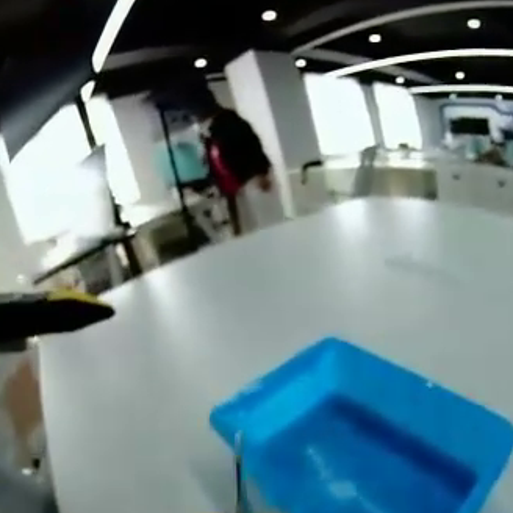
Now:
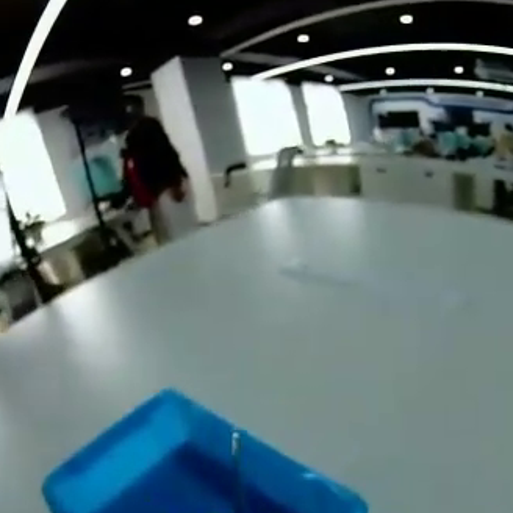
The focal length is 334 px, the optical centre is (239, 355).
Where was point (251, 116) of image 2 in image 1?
[323, 114]
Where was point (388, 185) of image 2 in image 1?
[462, 192]
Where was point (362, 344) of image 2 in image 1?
[472, 326]
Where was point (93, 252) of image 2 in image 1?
[172, 237]
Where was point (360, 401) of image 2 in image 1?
[478, 369]
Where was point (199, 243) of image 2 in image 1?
[295, 229]
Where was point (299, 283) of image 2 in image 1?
[407, 271]
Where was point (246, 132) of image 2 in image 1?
[319, 130]
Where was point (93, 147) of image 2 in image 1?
[176, 133]
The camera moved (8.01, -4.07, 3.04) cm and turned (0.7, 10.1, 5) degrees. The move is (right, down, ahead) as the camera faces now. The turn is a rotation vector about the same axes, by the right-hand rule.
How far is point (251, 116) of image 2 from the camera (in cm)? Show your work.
Same point in image 1: (323, 114)
Lens distortion: too large to triangulate
Depth by eye ≈ 383.1 cm
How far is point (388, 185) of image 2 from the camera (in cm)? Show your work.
Same point in image 1: (462, 192)
Lens distortion: too large to triangulate
Depth by eye ≈ 210.8 cm
